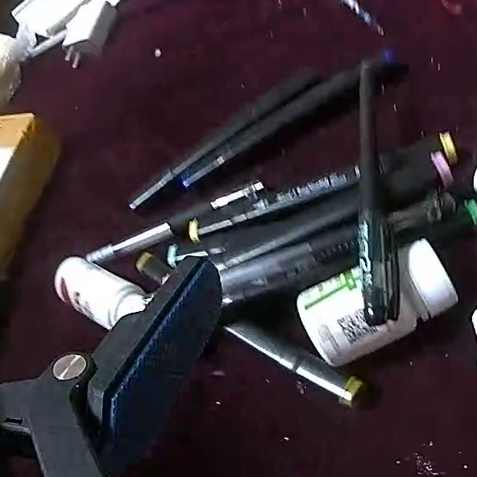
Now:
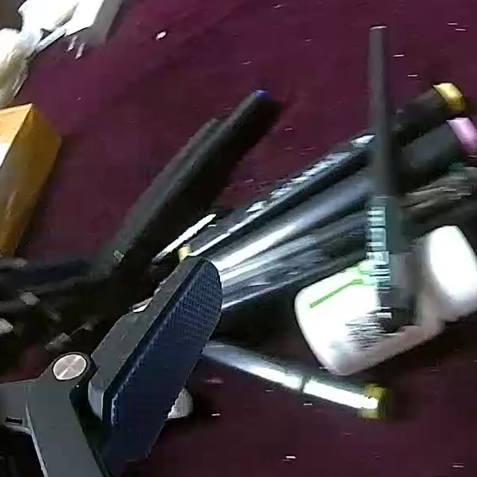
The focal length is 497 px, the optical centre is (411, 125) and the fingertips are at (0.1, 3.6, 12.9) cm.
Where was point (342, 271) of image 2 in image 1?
[335, 276]
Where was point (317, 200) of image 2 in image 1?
[312, 212]
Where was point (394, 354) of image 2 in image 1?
[377, 348]
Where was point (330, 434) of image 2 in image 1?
[319, 416]
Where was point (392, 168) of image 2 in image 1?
[377, 189]
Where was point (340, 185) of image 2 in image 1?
[332, 200]
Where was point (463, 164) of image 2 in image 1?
[439, 191]
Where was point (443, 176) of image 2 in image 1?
[421, 200]
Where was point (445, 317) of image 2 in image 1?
[420, 315]
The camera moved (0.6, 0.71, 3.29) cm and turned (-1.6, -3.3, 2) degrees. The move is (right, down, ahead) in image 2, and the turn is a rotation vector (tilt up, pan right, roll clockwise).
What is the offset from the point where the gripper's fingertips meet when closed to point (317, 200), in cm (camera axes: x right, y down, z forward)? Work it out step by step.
Match in image 1: (312, 212)
Lens distortion: small
Corrected for the turn = (312, 212) rotated by (1.6, 3.3, -2) degrees = (345, 200)
Disparity in x = 345 - 317 = 28 px
Pixels from centre = 345 - 411 = -66 px
Depth = (focal length * move right - pixels from centre * move ahead) / disparity = (497 * 0.6 - (-66) * 3.29) / 28 = (298.2 - (-217.14)) / 28 = 515.34 / 28 = 18.4 cm
Right of the camera = (x - centre x) * depth / focal length = (317 - 411) * 18.4 / 497 = -3.5 cm
Down from the camera = (y - centre y) * depth / focal length = (200 - 125) * 18.4 / 497 = 2.8 cm
Offset = (right, down, depth) - fingertips = (-3.5, 2.8, 18.4) - (0.1, 3.6, 12.9) = (-3.6, -0.8, 5.5) cm
Is that point where the fingertips would close? no
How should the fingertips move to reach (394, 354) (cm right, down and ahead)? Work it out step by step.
Match in image 1: (377, 348)
Lens distortion: significant, but it mostly cancels in the depth
Corrected for the turn = (377, 348) rotated by (1.6, 3.3, -2) degrees = (413, 332)
Disparity in y = 332 - 354 = -22 px
Pixels from centre = 332 - 125 = 207 px
Depth = (focal length * move down - pixels from centre * move ahead) / disparity = (497 * 0.71 - 207 * 3.29) / (-22) = (352.87 - 681.03) / (-22) = -328.16 / (-22) = 14.9 cm
Right of the camera: about -0.6 cm
Down from the camera: about 7.5 cm
Offset = (right, down, depth) - fingertips = (-0.6, 7.5, 14.9) - (0.1, 3.6, 12.9) = (-0.7, 3.9, 2.0) cm
Is that point where the fingertips would close? no
